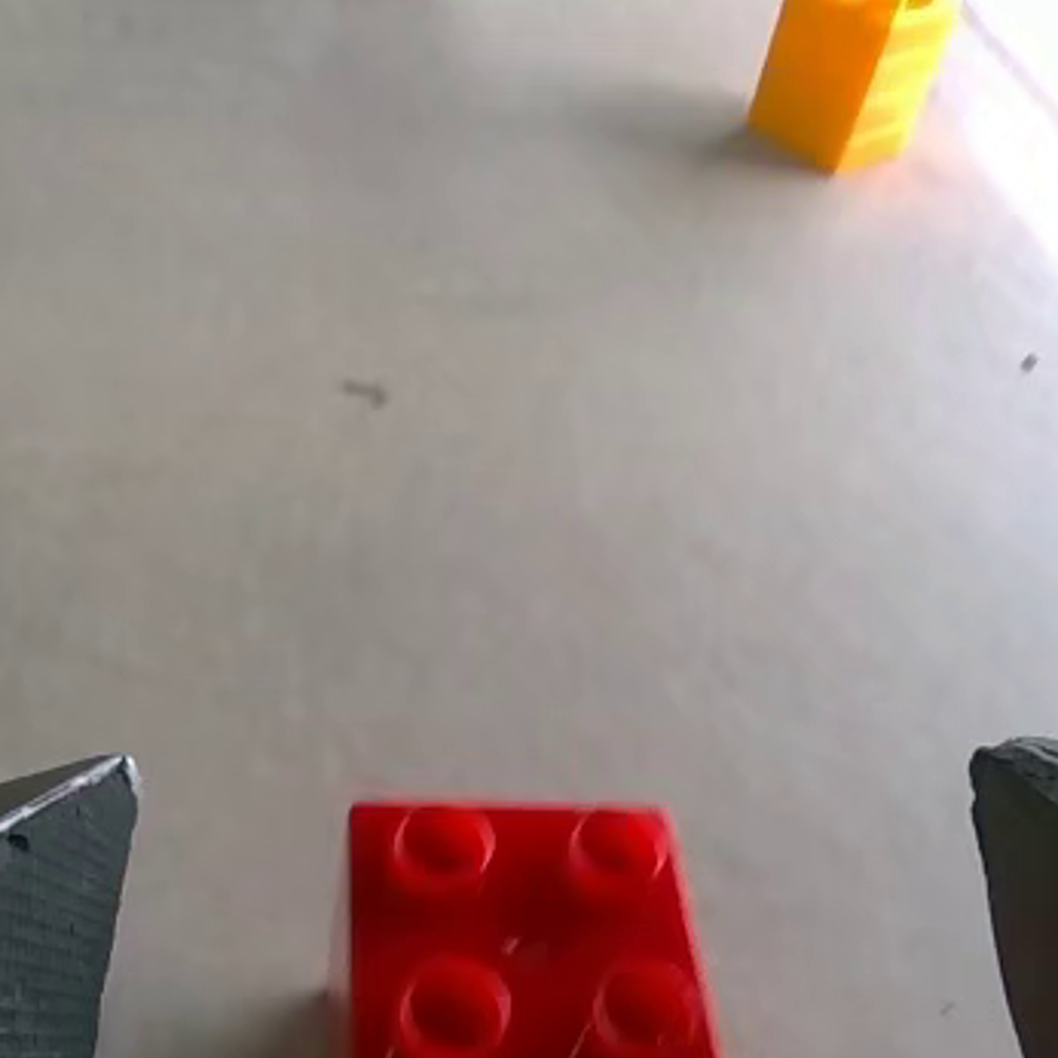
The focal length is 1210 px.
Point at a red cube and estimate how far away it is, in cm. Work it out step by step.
Pixel: (521, 1025)
Edges: (343, 1031), (716, 1042)
Apparent size = √((716 − 343)² + (1042 − 1031)²) = 373 px
True size ≈ 3.1 cm
Depth = focal length × true size ÷ apparent size = 1210 × 3.1 ÷ 373 = 10.1 cm
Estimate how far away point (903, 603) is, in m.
0.192
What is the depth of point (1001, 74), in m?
0.351
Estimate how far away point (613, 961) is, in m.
0.103
